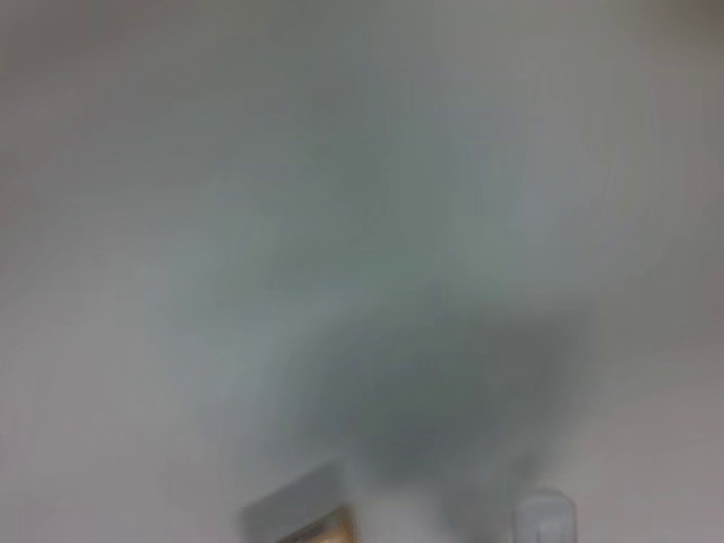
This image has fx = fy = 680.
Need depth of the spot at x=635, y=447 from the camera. The camera is 22.6 centimetres from the spot at x=635, y=447.
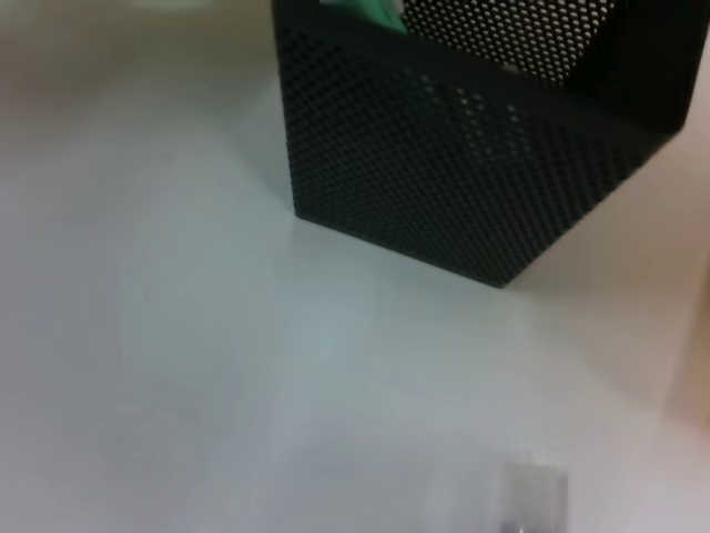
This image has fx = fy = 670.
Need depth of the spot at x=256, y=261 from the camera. The camera is 21.3 centimetres from the spot at x=256, y=261.
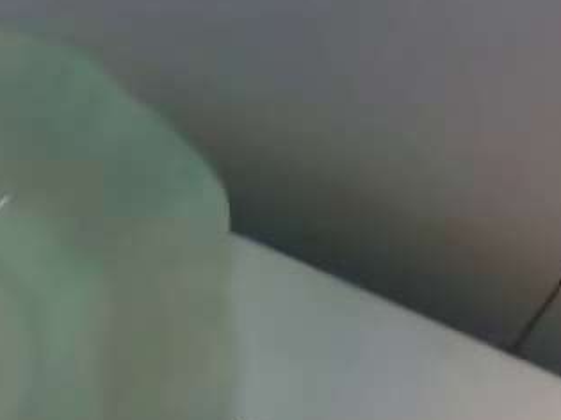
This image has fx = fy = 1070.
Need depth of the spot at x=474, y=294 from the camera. The camera is 44.4 centimetres from the spot at x=474, y=294.
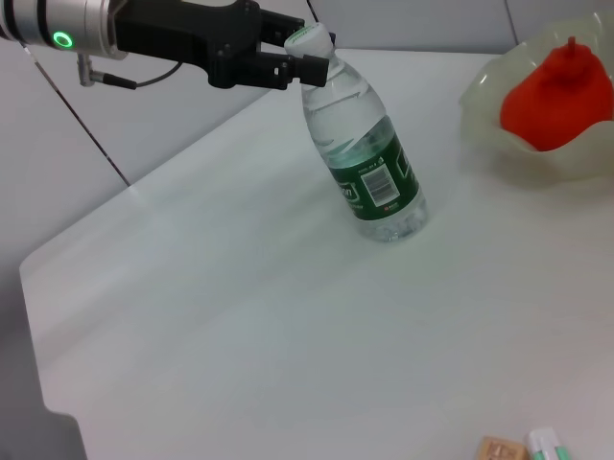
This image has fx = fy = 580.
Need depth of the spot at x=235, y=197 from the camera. The camera is 68.8 centimetres from the spot at x=235, y=197.
